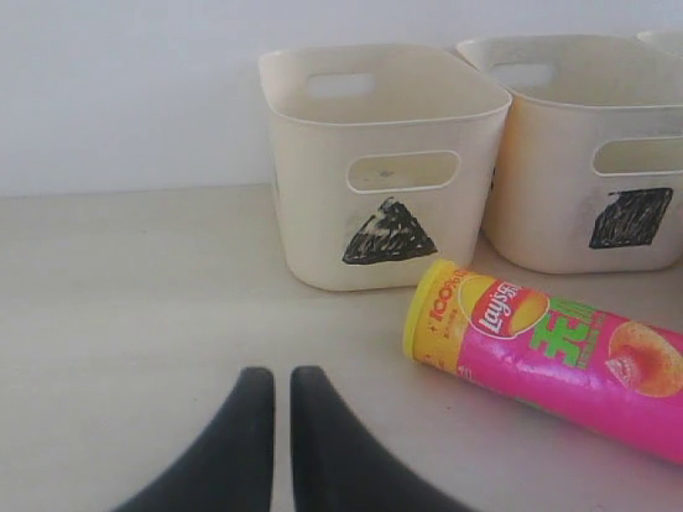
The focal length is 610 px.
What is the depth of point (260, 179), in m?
0.694
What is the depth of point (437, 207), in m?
0.446
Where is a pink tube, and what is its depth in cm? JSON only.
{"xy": [564, 365], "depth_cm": 32.0}
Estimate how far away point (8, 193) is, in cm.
67.7
